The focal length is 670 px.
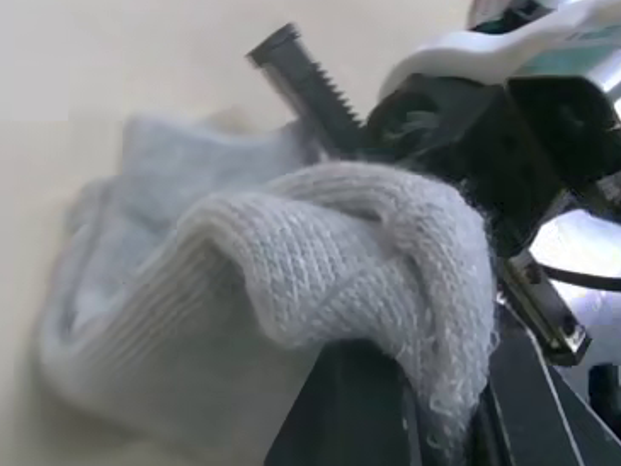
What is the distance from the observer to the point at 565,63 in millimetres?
123

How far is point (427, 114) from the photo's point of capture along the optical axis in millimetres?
166

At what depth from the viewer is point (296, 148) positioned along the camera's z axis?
7.69 inches

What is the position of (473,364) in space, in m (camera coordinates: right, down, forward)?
(0.017, 0.014, 0.068)

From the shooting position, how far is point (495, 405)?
2.57 inches

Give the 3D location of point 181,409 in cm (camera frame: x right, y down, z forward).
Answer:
(-2.1, 2.9, 11.0)

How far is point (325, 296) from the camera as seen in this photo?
0.073 meters

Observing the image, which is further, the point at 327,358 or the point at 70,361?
the point at 70,361

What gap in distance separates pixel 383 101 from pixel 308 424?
12.6cm

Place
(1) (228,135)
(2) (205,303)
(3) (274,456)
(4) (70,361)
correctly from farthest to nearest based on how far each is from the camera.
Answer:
(1) (228,135), (4) (70,361), (2) (205,303), (3) (274,456)

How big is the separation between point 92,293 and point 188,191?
1.55 inches

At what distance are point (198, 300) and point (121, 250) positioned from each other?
0.070 m

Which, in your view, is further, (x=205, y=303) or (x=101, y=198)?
(x=101, y=198)

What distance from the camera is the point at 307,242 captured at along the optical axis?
0.076 m

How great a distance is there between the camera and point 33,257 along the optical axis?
145 millimetres

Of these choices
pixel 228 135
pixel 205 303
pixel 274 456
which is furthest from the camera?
pixel 228 135

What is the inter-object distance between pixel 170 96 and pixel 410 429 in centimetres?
14.4

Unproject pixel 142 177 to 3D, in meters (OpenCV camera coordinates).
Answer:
(-0.041, -0.013, 0.167)

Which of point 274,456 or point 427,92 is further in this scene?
point 427,92

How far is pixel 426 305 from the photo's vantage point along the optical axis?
0.237 feet

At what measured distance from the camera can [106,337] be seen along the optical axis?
0.106 m

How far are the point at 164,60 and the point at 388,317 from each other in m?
0.141
